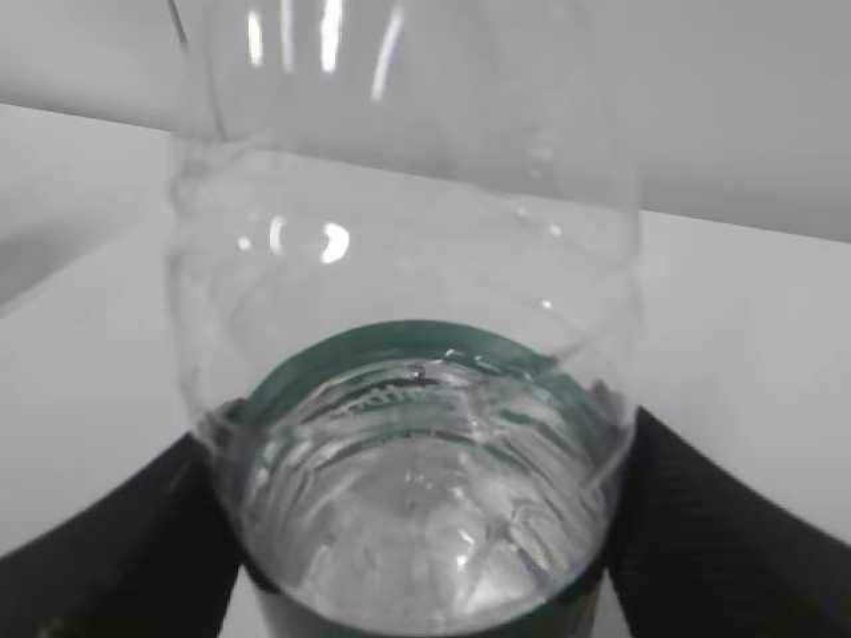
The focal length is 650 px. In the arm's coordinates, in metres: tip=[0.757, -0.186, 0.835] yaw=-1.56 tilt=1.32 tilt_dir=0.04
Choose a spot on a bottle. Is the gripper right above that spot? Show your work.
Bottle: pixel (403, 242)
Where the gripper would land: (452, 609)
Offset right in the picture ≈ -0.015 m
Offset up in the picture ≈ 0.183 m
Picture right, in the arm's axes = (cos(yaw), sin(yaw)) = (cos(-1.56), sin(-1.56)) = (0.011, -1.000)
Picture up, in the arm's axes = (-sin(yaw), cos(yaw)) = (1.000, 0.011)
Move = offset right * picture right + offset up * picture up = -0.015 * (0.011, -1.000) + 0.183 * (1.000, 0.011) = (0.183, 0.017) m
Target = tip + move = (0.757, -0.186) + (0.183, 0.017) = (0.940, -0.169) m
Distance to move = sqrt(0.183^2 + 0.017^2) = 0.184 m
Lined up (within 0.02 m)? 0.184 >= 0.02, so no
